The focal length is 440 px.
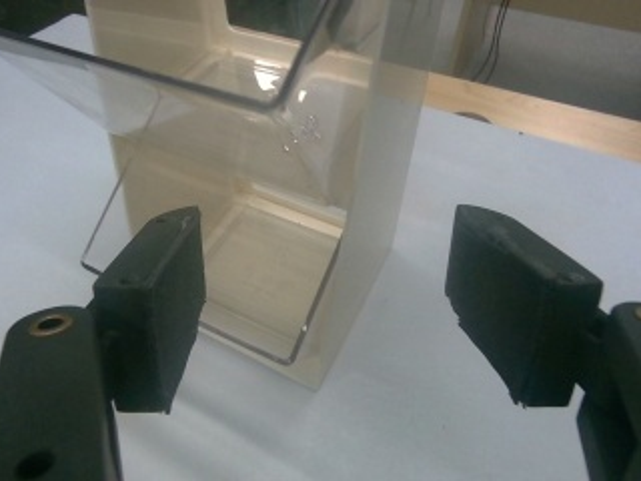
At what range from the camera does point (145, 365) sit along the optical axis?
2.89 inches

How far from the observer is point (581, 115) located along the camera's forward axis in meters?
0.476

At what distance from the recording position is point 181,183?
0.283 m

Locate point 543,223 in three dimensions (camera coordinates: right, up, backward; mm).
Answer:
(175, 13, -351)

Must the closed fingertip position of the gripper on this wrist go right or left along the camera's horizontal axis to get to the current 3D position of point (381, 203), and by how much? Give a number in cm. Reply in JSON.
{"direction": "right", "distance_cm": 3.1}

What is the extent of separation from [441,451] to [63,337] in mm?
230

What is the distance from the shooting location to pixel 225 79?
23.7cm

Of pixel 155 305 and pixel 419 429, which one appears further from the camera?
pixel 419 429

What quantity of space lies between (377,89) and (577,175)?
0.300m

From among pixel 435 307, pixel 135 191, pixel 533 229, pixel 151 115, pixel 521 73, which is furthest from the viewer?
pixel 521 73

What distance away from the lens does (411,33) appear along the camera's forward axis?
180 millimetres

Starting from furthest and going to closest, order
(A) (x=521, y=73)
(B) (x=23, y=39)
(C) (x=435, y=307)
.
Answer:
(A) (x=521, y=73) > (C) (x=435, y=307) > (B) (x=23, y=39)

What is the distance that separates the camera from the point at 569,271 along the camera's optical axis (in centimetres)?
7.7

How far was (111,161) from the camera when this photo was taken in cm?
38.8

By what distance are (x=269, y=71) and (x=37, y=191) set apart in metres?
0.251

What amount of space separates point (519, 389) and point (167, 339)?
0.213ft

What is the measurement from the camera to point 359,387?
26.3cm

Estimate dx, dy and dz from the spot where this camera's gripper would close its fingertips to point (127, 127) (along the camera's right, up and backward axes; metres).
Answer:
(-0.087, 0.058, -0.072)

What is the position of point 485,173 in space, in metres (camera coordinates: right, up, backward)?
(0.143, 0.058, -0.386)

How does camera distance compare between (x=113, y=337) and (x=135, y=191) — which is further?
(x=135, y=191)

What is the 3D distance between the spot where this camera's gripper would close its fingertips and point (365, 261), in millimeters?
147

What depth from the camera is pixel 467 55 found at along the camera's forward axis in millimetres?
1629

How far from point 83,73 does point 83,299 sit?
0.214 m

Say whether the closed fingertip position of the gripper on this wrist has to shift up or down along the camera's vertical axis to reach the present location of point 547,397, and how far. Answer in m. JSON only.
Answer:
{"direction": "down", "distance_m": 0.020}

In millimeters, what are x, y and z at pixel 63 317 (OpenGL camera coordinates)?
(-43, -13, -69)

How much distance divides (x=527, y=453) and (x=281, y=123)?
0.768 ft

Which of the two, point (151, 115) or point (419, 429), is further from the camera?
point (419, 429)
